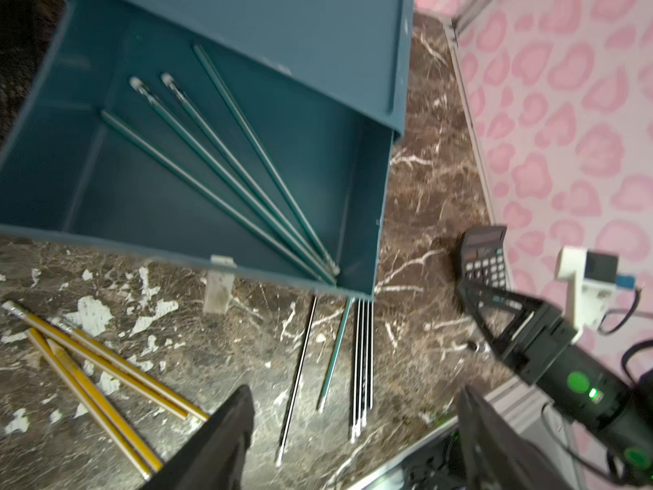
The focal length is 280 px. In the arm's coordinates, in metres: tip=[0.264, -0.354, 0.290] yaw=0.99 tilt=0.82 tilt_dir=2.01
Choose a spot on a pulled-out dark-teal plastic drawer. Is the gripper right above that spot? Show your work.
Pulled-out dark-teal plastic drawer: at (74, 186)
Going straight down, the gripper lands at: (241, 334)
Error right in the picture ≈ -0.122 m
Error up in the picture ≈ 0.096 m
Picture right, in the arm's axes = (cos(yaw), sin(yaw)) = (cos(0.99), sin(0.99)) = (0.549, 0.836)
Picture up, in the arm's axes = (-sin(yaw), cos(yaw)) = (-0.836, 0.549)
Move = error right × picture right + error up × picture up = -0.122 × (0.549, 0.836) + 0.096 × (-0.836, 0.549) = (-0.147, -0.049) m
New position = tip + move = (0.264, -0.354) + (-0.147, -0.049) = (0.117, -0.403) m
Distance to move = √((-0.147)² + (-0.049)²) = 0.155 m
Lined up (within 0.02 m)? 0.155 ≥ 0.02, so no
